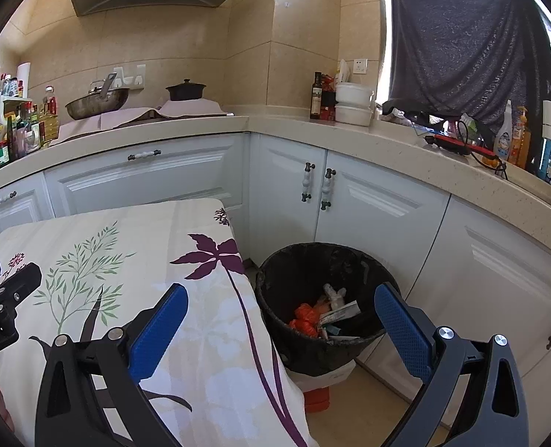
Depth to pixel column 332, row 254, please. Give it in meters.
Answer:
Around 0.500 meters
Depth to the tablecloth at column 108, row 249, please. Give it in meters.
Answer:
Around 0.313 meters
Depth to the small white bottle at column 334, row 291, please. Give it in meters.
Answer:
Around 0.493 meters
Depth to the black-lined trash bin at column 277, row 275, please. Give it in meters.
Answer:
Around 0.454 meters
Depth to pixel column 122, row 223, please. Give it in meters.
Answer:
Around 0.391 meters
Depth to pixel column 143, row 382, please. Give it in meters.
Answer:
Around 0.145 meters
